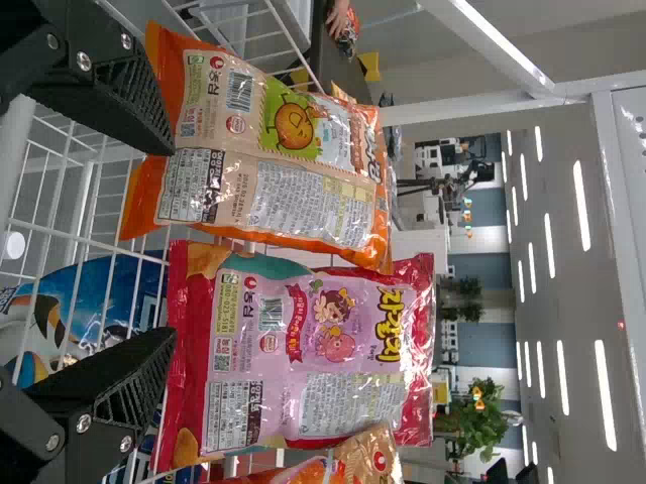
nearest to cam (the point at (563, 16)|the point at (177, 127)): The point at (177, 127).
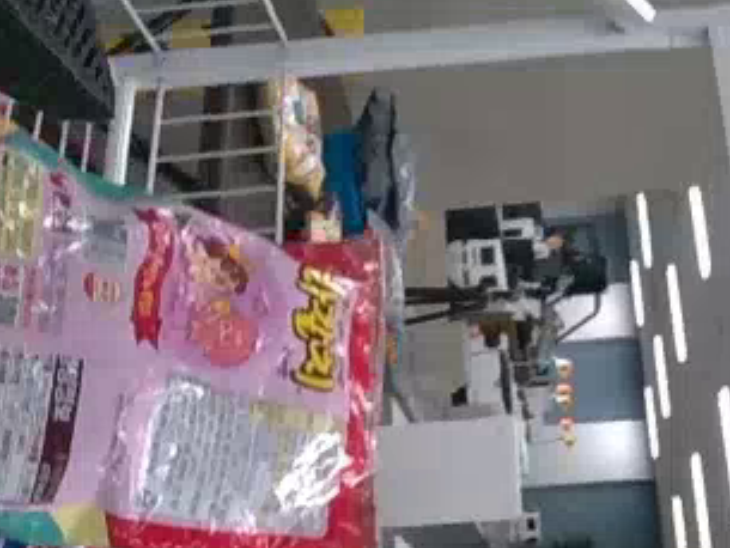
nearest to cam (the point at (41, 240)|the point at (618, 130)): The point at (41, 240).
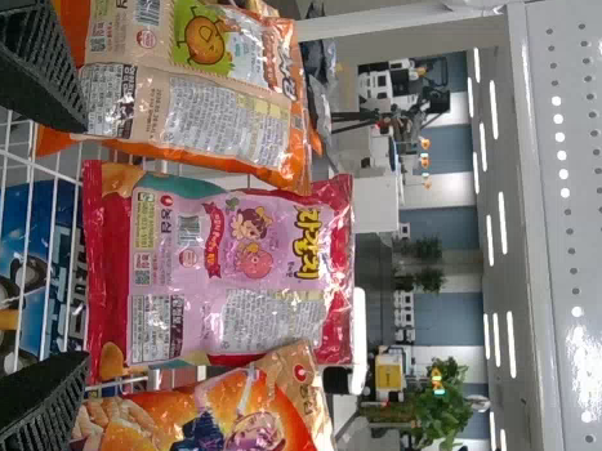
nearest to cam (the point at (348, 226)|the point at (178, 111)): The point at (178, 111).
